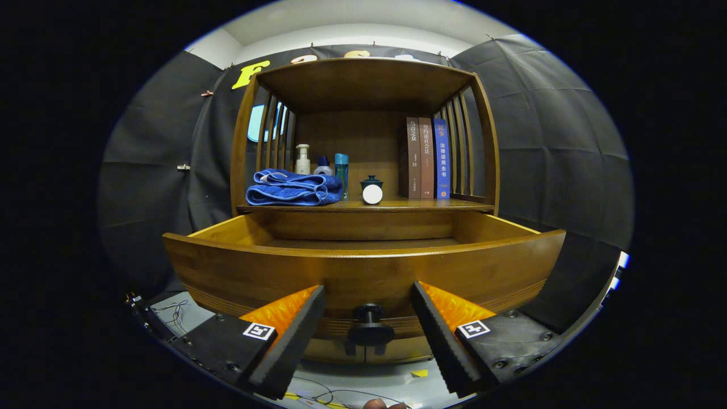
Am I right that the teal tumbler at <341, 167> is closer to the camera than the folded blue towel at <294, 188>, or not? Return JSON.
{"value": false}
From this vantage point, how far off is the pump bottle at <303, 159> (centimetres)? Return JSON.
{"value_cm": 50.3}
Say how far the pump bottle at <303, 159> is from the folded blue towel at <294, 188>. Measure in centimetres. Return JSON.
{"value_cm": 22.9}
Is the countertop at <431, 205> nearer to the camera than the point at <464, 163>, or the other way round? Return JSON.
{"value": "countertop at <431, 205>"}
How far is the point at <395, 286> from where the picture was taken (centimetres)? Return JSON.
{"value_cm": 14.1}
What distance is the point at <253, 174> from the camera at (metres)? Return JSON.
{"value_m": 0.874}
